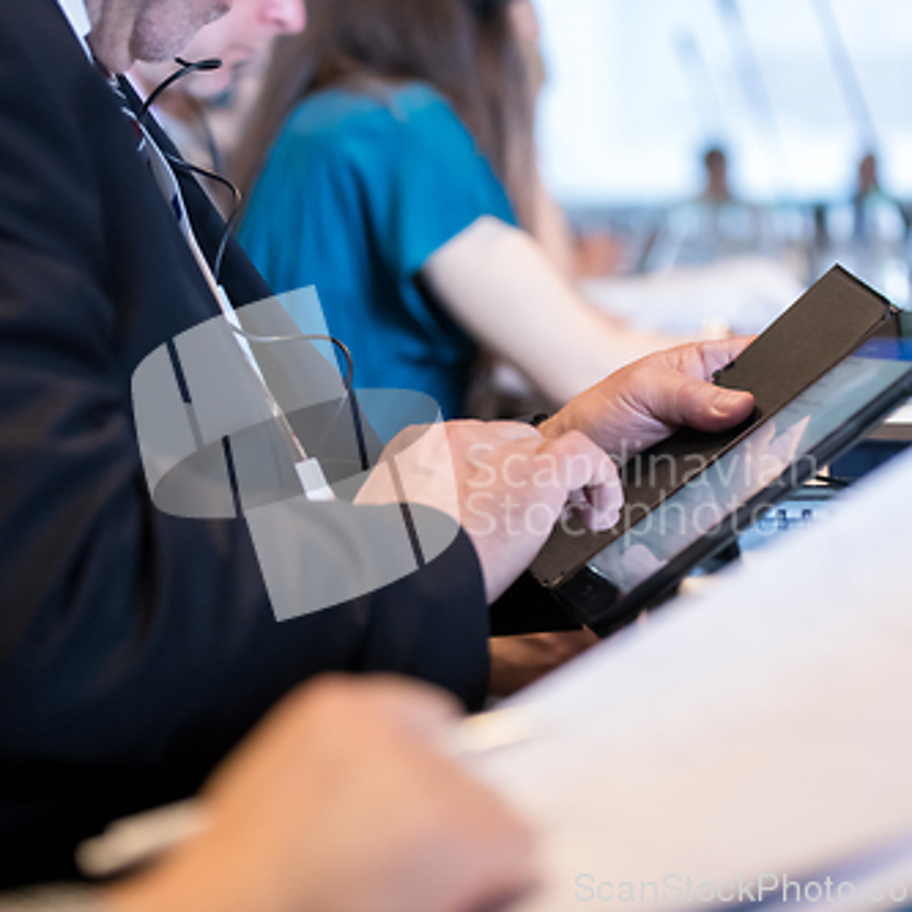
Along the camera's viewing axis, the black tablet case is six hundred seventeen millimetres out.
Comparing the point at <4, 505> with the tablet computer, the nearer to the camera is the point at <4, 505>.
Measured from the camera, the point at <36, 483> is four hundred thirty-three millimetres away.
